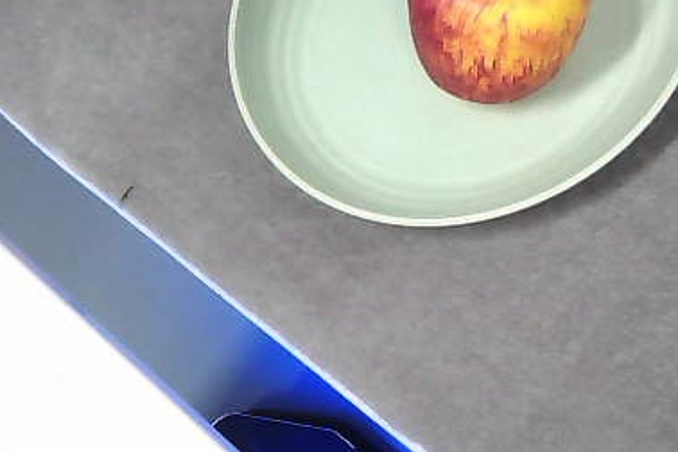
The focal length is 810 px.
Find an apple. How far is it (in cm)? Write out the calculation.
Location: (497, 0)
Edges: (409, 8), (587, 8)
Span in the image = 587 - 409 = 178 px
Physical span ~ 6.5 cm
Distance from the camera = focal length * physical span / span in the image = 810 * 6.5 / 178 = 29.6 cm
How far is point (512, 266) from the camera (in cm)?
33.4
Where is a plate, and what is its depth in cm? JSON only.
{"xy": [345, 94], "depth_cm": 37.2}
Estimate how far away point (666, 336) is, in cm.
31.1
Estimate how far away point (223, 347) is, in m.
1.228
